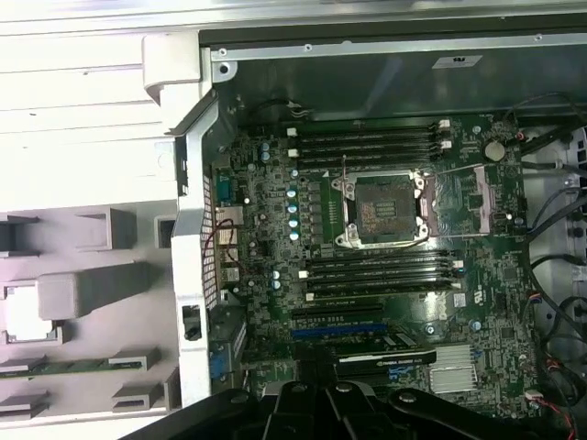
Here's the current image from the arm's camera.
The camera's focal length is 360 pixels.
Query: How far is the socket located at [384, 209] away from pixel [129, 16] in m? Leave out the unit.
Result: 0.336
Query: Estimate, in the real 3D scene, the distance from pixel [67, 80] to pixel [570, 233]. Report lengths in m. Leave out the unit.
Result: 0.553
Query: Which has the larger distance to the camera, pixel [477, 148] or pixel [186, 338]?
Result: pixel [477, 148]
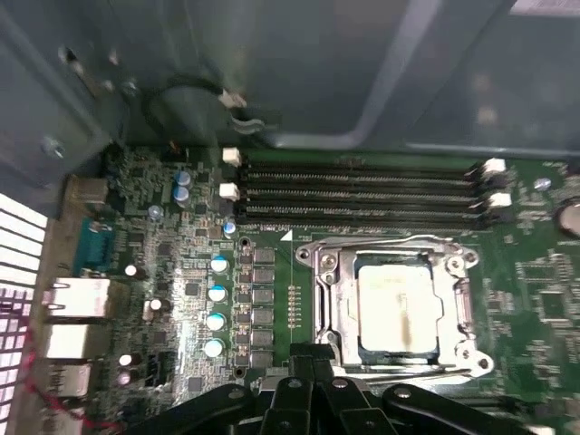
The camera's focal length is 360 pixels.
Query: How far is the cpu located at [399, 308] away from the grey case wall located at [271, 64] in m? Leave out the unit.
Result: 0.134
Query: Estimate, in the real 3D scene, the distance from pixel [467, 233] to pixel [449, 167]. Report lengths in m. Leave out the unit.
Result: 0.042
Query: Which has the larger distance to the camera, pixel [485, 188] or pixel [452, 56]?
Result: pixel [485, 188]
